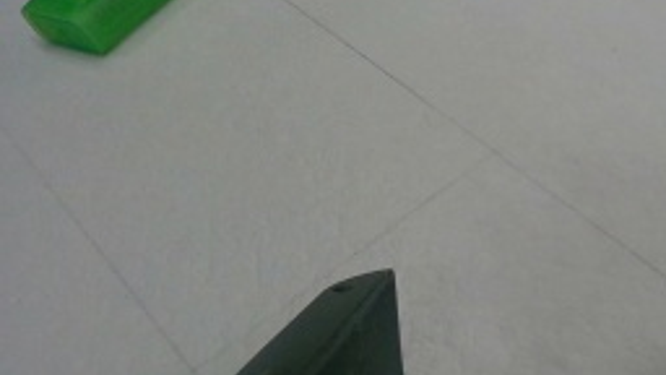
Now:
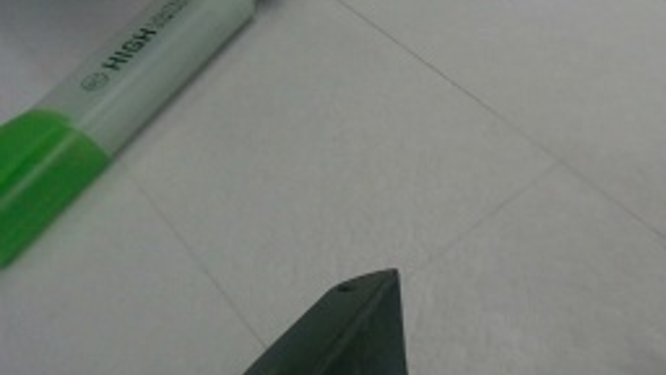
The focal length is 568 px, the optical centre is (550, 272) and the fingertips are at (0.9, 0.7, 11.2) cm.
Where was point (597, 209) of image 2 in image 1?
[530, 200]
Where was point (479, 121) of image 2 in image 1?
[412, 111]
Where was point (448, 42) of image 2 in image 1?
[384, 33]
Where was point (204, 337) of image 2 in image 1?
[109, 338]
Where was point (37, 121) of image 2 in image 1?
out of view
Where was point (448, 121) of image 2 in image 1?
[380, 112]
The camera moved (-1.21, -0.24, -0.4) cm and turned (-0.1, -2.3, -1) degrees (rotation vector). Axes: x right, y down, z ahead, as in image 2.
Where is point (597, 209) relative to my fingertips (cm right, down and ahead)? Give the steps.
Match in image 1: (530, 200)
Lens distortion: small
Without the rotation = (530, 200) rotated by (0.1, 2.3, 1) degrees = (554, 199)
Parallax in x = 554 - 597 = -43 px
Pixels from centre = 554 - 550 = 4 px
Depth = (focal length * move right - pixels from centre * move ahead) / parallax = (568 * (-1.21) - 4 * (-0.4)) / (-43) = (-687.28 - (-1.6)) / (-43) = -685.68 / (-43) = 15.9 cm
Right of the camera = (x - centre x) * depth / focal length = (597 - 550) * 15.9 / 568 = 1.3 cm
Down from the camera = (y - centre y) * depth / focal length = (209 - 272) * 15.9 / 568 = -1.8 cm
From the fingertips = (right, down, depth) - fingertips = (1.3, -1.8, 15.9) - (0.9, 0.7, 11.2) = (0.4, -2.5, 4.7) cm
Between the fingers? no
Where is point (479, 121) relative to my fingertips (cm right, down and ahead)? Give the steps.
Match in image 1: (412, 111)
Lens distortion: small
Without the rotation = (412, 111) rotated by (0.1, 2.3, 1) degrees = (439, 109)
Parallax in x = 439 - 479 = -40 px
Pixels from centre = 439 - 550 = -111 px
Depth = (focal length * move right - pixels from centre * move ahead) / parallax = (568 * (-1.21) - (-111) * (-0.4)) / (-40) = (-687.28 - 44.4) / (-40) = -731.68 / (-40) = 18.3 cm
Right of the camera = (x - centre x) * depth / focal length = (479 - 550) * 18.3 / 568 = -2.3 cm
Down from the camera = (y - centre y) * depth / focal length = (121 - 272) * 18.3 / 568 = -4.9 cm
From the fingertips = (right, down, depth) - fingertips = (-2.3, -4.9, 18.3) - (0.9, 0.7, 11.2) = (-3.2, -5.6, 7.1) cm
Between the fingers? no
